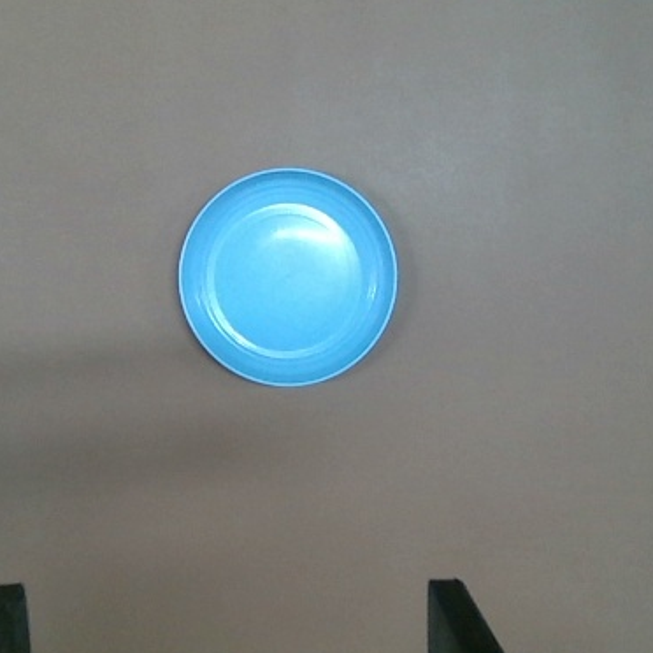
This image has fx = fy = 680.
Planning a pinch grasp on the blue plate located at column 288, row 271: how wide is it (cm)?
19.6 centimeters
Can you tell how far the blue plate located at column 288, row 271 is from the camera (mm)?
631 millimeters
